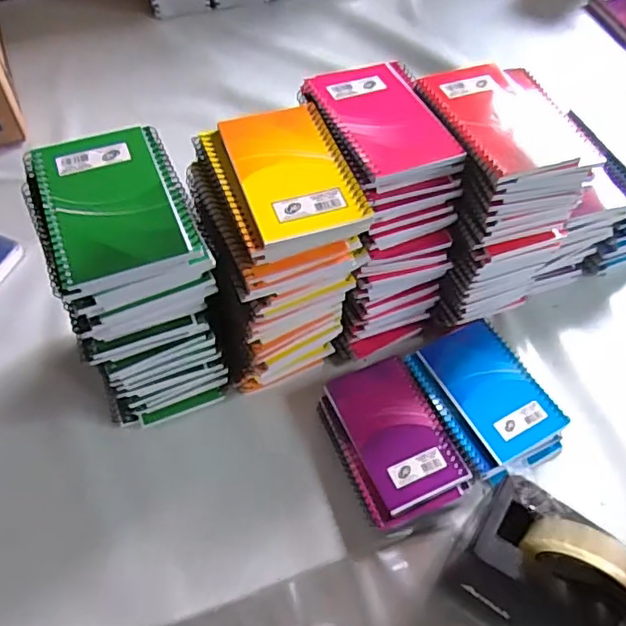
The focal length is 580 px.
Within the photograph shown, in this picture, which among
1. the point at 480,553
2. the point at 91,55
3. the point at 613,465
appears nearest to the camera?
the point at 480,553

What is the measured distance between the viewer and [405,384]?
546mm

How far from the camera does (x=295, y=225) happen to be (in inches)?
15.91

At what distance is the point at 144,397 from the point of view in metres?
0.53

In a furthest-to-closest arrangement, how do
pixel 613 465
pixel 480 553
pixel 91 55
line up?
pixel 91 55 → pixel 613 465 → pixel 480 553

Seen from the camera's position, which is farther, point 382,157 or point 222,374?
point 222,374

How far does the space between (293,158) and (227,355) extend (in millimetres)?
202

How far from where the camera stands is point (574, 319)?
652 mm

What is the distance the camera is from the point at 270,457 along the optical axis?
21.28 inches

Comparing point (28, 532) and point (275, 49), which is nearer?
point (28, 532)

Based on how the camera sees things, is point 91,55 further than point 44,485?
Yes

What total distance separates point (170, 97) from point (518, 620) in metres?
0.76

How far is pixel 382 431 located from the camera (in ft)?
1.70

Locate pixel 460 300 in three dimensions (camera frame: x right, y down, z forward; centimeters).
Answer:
(14.3, -1.2, 56.4)

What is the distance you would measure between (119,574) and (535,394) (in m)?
0.40

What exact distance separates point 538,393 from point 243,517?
0.978 ft

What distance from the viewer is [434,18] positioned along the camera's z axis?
978 millimetres

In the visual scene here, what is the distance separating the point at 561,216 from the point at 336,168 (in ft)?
0.71

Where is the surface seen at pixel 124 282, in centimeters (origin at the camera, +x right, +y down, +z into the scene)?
(-12.1, -1.9, 37.3)

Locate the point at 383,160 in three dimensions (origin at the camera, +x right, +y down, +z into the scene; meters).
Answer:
(0.054, -0.118, 0.447)

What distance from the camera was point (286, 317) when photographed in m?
0.48

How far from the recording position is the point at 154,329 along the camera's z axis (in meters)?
0.45

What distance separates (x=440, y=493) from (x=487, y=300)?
198 millimetres
